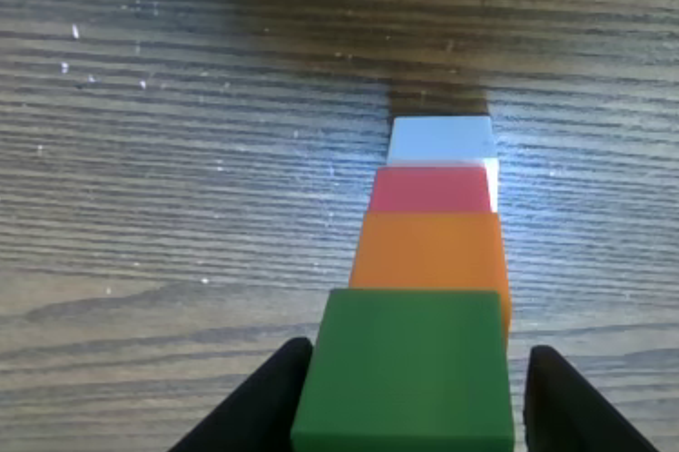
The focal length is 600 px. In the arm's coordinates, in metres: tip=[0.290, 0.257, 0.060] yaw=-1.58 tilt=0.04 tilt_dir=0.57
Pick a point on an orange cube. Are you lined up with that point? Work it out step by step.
Orange cube: pixel (431, 251)
Where the gripper would land: (431, 181)
Offset right in the picture ≈ 0.002 m
Offset up in the picture ≈ 0.016 m, after correcting for the viewing angle (in raw pixels, the point is below the landing spot)
Picture right, in the arm's axes = (cos(yaw), sin(yaw)) = (cos(-1.58), sin(-1.58)) = (-0.009, -1.000)
Picture up, in the arm's axes = (-sin(yaw), cos(yaw)) = (1.000, -0.009)
Move = offset right * picture right + offset up * picture up = 0.002 * (-0.009, -1.000) + 0.016 * (1.000, -0.009) = (0.016, -0.002) m
Target = tip + move = (0.290, 0.257) + (0.016, -0.002) = (0.306, 0.255) m
Length of the move = sqrt(0.016^2 + (-0.002)^2) = 0.016 m
Lined up (within 0.02 m)? 0.016 < 0.02, so yes
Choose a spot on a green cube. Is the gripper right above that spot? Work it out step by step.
Green cube: pixel (405, 385)
Where the gripper would land: (431, 181)
Offset right in the picture ≈ -0.001 m
Offset up in the picture ≈ 0.016 m, after correcting for the viewing angle (in raw pixels, the point is below the landing spot)
Picture right, in the arm's axes = (cos(yaw), sin(yaw)) = (cos(-1.58), sin(-1.58)) = (-0.009, -1.000)
Picture up, in the arm's axes = (-sin(yaw), cos(yaw)) = (1.000, -0.009)
Move = offset right * picture right + offset up * picture up = -0.001 * (-0.009, -1.000) + 0.016 * (1.000, -0.009) = (0.016, 0.001) m
Target = tip + move = (0.290, 0.257) + (0.016, 0.001) = (0.306, 0.258) m
Length of the move = sqrt(0.016^2 + 0.001^2) = 0.016 m
Lined up (within 0.02 m)? 0.016 < 0.02, so yes
